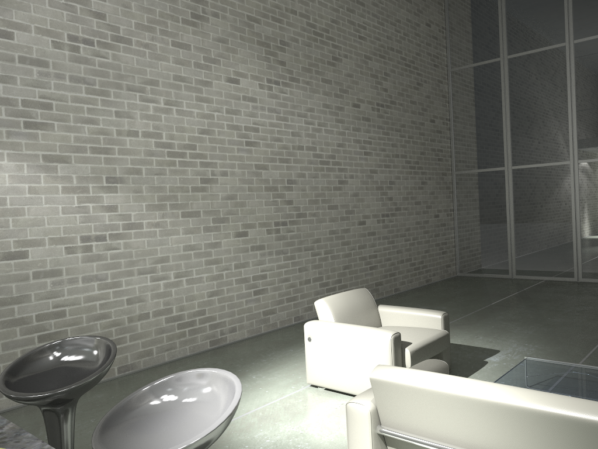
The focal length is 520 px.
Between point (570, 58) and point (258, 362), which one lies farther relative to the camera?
point (570, 58)

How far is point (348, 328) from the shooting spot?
3.93 metres

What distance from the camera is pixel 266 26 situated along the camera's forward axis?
631 centimetres

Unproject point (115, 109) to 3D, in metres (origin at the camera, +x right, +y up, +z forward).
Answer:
(-1.70, 1.06, 4.80)

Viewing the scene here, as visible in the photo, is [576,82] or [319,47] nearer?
[319,47]

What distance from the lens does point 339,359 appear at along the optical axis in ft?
13.0

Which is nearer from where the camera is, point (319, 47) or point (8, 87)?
point (8, 87)

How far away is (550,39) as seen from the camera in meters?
8.80

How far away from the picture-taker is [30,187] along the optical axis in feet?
13.8

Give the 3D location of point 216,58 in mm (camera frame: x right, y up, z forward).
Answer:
(-912, 1827, 5716)

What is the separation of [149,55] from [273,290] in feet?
9.79

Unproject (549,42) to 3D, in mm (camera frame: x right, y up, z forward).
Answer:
(4261, 3098, 8819)

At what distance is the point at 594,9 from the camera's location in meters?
8.35

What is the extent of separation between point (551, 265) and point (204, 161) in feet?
21.5

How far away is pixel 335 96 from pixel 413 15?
2.96 m

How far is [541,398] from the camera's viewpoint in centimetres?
192

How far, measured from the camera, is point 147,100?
5053 millimetres

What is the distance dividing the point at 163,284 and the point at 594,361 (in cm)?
402

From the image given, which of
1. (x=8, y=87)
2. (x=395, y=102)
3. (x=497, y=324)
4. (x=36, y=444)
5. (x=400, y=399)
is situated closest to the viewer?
(x=36, y=444)

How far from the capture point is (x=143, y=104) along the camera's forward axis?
16.5ft

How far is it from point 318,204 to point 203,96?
87.5 inches

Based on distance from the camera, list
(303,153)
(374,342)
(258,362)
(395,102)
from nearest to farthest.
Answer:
(374,342), (258,362), (303,153), (395,102)

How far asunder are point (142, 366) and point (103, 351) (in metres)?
2.87
